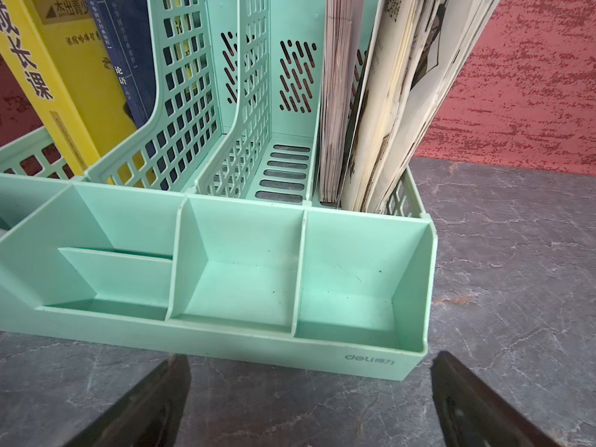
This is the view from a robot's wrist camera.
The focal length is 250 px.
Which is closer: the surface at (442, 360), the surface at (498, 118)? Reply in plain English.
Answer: The surface at (442, 360).
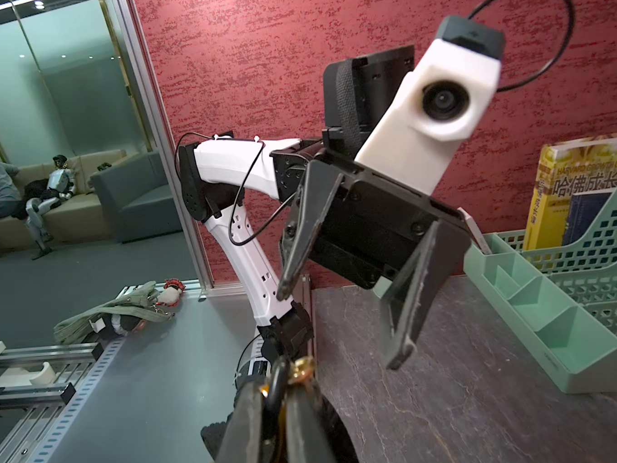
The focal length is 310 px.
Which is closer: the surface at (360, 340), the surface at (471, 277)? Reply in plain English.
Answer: The surface at (360, 340).
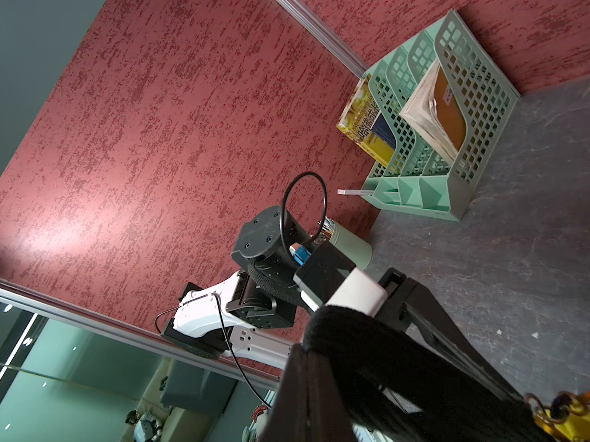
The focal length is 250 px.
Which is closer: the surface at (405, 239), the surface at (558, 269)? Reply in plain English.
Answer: The surface at (558, 269).
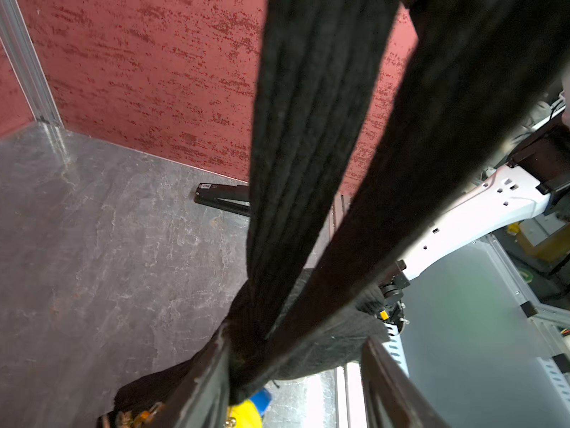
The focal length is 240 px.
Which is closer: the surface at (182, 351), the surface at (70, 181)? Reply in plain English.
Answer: The surface at (182, 351).
